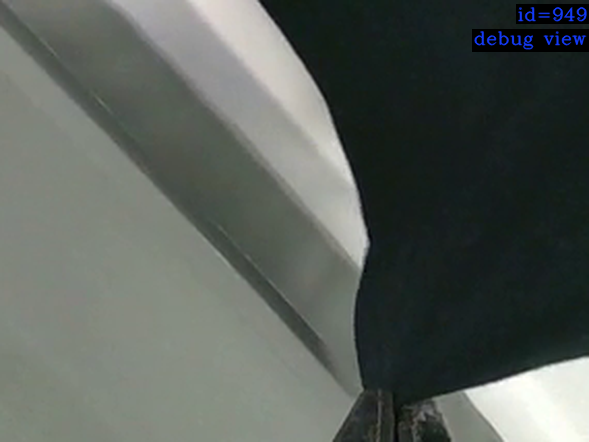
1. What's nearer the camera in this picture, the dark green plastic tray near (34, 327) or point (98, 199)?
point (98, 199)
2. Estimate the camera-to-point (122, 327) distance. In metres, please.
0.288
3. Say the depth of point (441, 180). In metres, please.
0.190
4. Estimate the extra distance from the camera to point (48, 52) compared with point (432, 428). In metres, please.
0.059
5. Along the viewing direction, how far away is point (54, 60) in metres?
0.174
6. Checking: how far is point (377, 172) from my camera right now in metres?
0.210
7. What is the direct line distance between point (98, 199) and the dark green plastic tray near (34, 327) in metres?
0.070
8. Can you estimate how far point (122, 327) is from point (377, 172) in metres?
0.123
